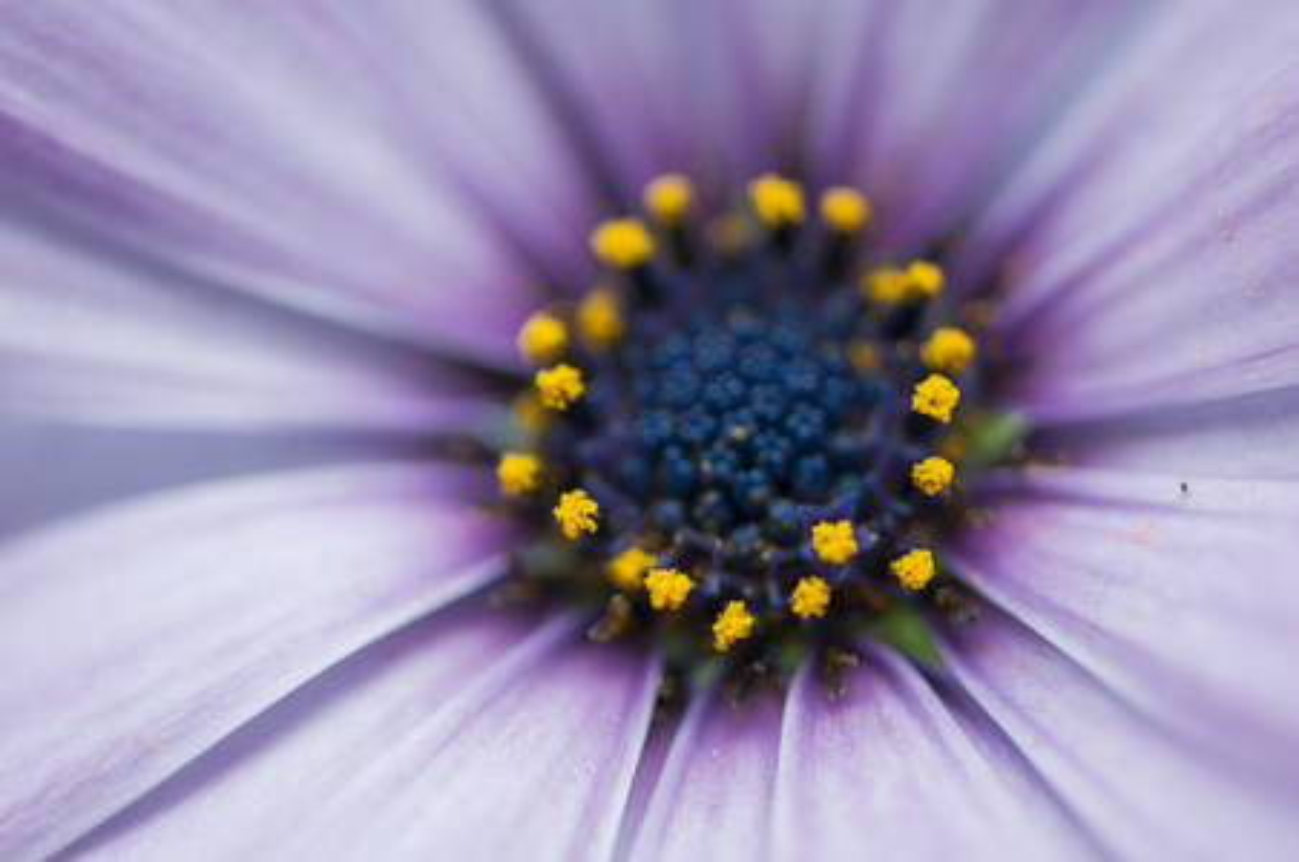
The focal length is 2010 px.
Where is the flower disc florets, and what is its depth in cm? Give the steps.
Position in the image: (742, 429)
Opposite edges: (645, 624), (857, 193)
Span in the image = √((857 - 645)² + (624 - 193)²) = 480 px
True span ≈ 1.3 cm
Depth = focal length · true span / span in the image = 2010 · 1.3 / 480 = 5.4 cm
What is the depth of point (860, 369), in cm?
5.6
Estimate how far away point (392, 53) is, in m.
0.056
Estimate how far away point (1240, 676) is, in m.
0.042
